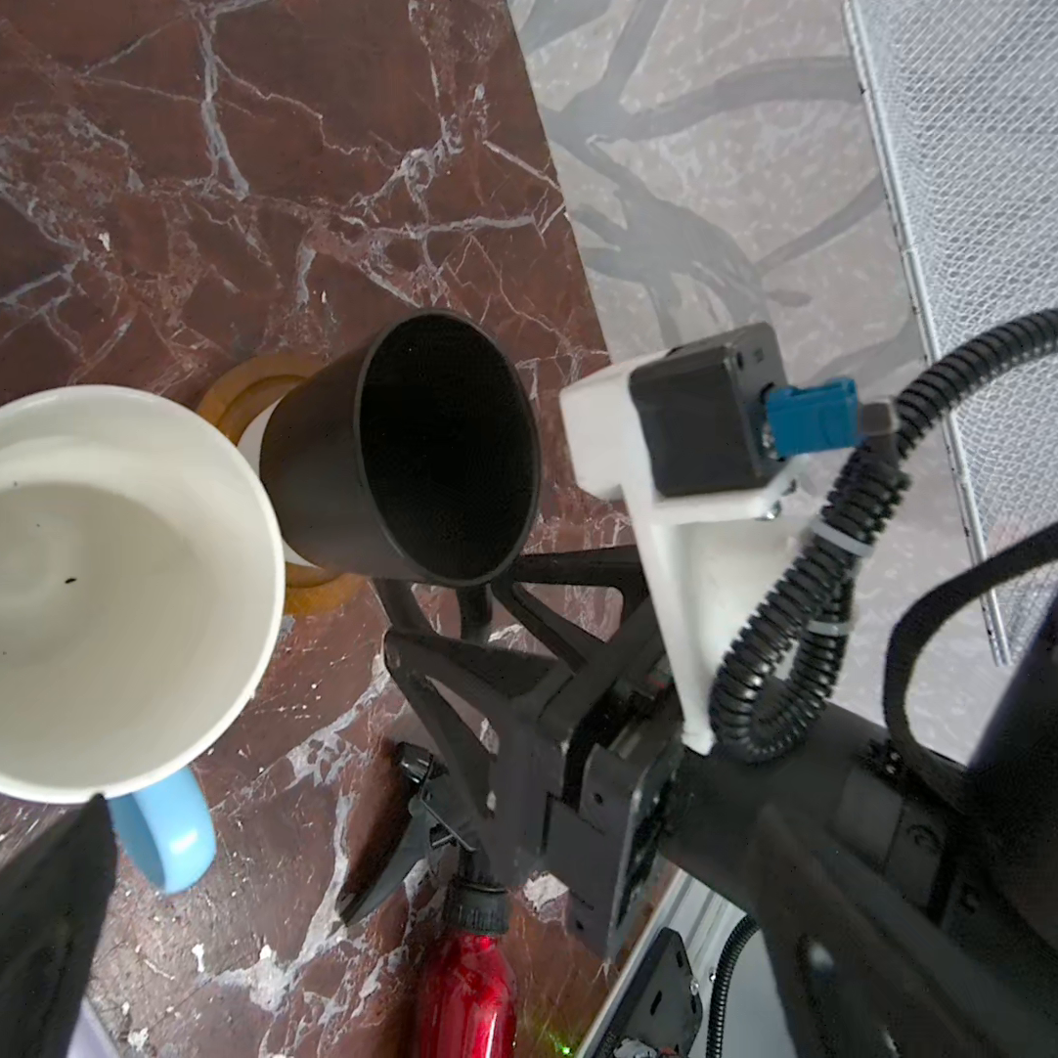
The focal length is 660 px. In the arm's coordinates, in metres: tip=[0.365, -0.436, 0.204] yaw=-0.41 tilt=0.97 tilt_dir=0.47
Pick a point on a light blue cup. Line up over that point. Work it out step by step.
Light blue cup: pixel (77, 575)
Going straight down, the gripper lands at: (188, 770)
Offset right in the picture ≈ -0.001 m
Offset up in the picture ≈ 0.048 m
Picture right, in the arm's axes = (cos(yaw), sin(yaw)) = (cos(-0.41), sin(-0.41)) = (0.917, -0.399)
Picture up, in the arm's axes = (-sin(yaw), cos(yaw)) = (0.399, 0.917)
Move = offset right × picture right + offset up × picture up = -0.001 × (0.917, -0.399) + 0.048 × (0.399, 0.917) = (0.018, 0.044) m
Target = tip + move = (0.365, -0.436) + (0.018, 0.044) = (0.383, -0.392) m
Length of the move = √(0.018² + 0.044²) = 0.048 m
Lined up already (within 0.02 m)? 0.048 ≥ 0.02, so no
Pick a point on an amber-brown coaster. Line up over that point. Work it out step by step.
Amber-brown coaster: pixel (247, 391)
Going straight down, the gripper lands at: (188, 770)
Offset right in the picture ≈ 0.059 m
Offset up in the picture ≈ 0.124 m
Picture right, in the arm's axes = (cos(yaw), sin(yaw)) = (cos(-0.41), sin(-0.41)) = (0.917, -0.399)
Picture up, in the arm's axes = (-sin(yaw), cos(yaw)) = (0.399, 0.917)
Move = offset right × picture right + offset up × picture up = 0.059 × (0.917, -0.399) + 0.124 × (0.399, 0.917) = (0.104, 0.090) m
Target = tip + move = (0.365, -0.436) + (0.104, 0.090) = (0.469, -0.346) m
Length of the move = √(0.104² + 0.090²) = 0.138 m
Lined up already (within 0.02 m)? 0.138 ≥ 0.02, so no
